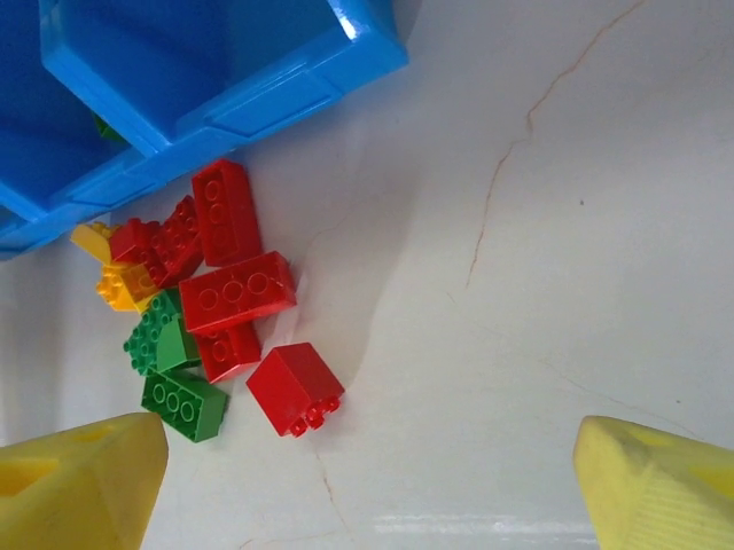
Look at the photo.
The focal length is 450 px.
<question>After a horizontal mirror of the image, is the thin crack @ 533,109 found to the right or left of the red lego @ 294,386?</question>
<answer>left</answer>
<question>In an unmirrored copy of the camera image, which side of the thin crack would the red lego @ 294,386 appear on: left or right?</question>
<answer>left</answer>
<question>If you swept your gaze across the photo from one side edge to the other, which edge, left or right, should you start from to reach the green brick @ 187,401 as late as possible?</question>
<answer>right</answer>
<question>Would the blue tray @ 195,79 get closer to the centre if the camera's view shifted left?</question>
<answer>yes</answer>
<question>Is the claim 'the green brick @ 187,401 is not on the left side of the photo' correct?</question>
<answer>no</answer>
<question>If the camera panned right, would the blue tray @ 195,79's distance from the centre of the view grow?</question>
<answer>yes</answer>
